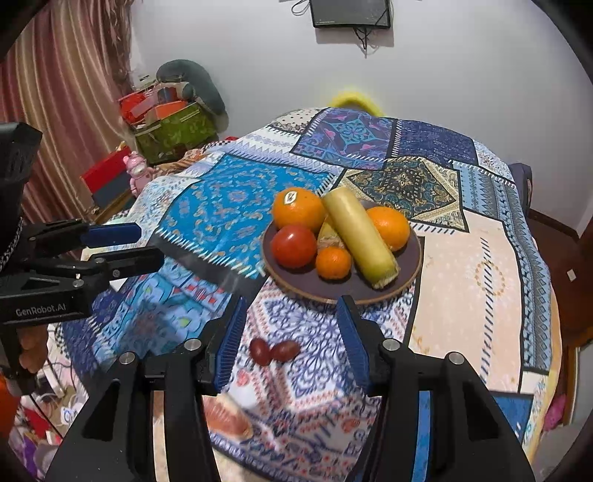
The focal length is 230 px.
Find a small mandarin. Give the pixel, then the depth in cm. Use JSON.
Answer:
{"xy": [332, 262], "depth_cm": 22.3}

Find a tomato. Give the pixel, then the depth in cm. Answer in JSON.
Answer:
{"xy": [293, 246], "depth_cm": 23.1}

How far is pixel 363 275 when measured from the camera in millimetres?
242

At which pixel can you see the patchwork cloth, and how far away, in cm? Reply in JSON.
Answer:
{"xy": [481, 267], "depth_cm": 22.0}

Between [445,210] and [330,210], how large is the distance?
9.02 inches

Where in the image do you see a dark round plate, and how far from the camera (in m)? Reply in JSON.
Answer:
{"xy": [307, 286], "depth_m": 0.232}

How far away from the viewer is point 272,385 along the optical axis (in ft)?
0.588

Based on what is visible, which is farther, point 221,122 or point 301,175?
point 221,122

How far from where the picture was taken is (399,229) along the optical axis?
0.760ft

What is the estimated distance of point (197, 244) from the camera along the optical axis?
0.315 m

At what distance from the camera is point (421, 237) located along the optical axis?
0.277 metres

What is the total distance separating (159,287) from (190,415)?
0.850ft

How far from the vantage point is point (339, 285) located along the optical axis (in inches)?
9.17

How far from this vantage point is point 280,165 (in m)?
0.443

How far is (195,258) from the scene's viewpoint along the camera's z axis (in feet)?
0.981

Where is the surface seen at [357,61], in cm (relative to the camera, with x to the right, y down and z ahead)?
(35.3, -96.4, 87.4)

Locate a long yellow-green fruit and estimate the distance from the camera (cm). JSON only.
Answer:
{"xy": [358, 237], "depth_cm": 22.0}

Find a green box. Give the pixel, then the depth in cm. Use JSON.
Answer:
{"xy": [174, 130], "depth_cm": 116.4}

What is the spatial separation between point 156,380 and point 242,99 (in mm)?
1605

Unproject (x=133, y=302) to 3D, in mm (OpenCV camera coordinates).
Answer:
(-216, 78, 257)

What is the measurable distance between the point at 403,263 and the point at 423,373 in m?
0.197

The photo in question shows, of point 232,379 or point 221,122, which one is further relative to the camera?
point 221,122

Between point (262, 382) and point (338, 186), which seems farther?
point (338, 186)
